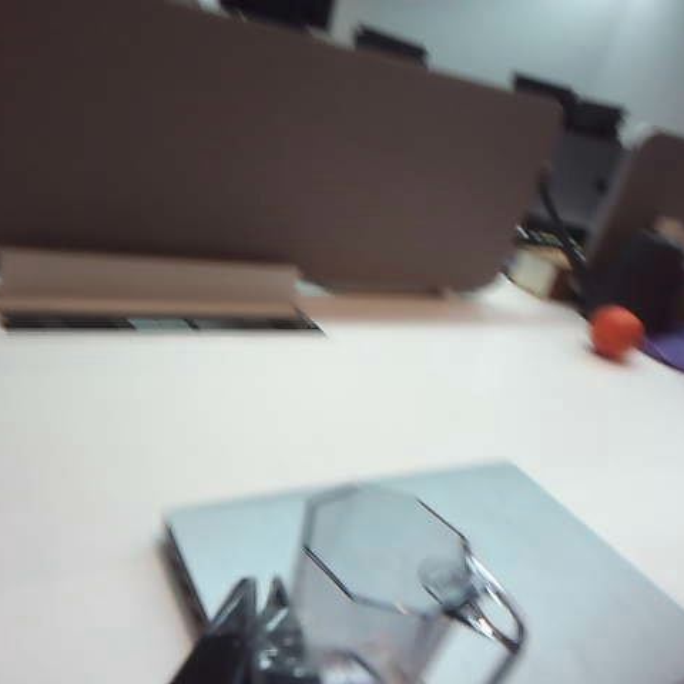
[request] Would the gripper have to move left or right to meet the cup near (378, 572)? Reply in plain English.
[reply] The cup near (378, 572)? right.
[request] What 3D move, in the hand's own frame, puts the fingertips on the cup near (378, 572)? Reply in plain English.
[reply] Move 0.031 m right, 0.144 m down and 0.134 m forward.
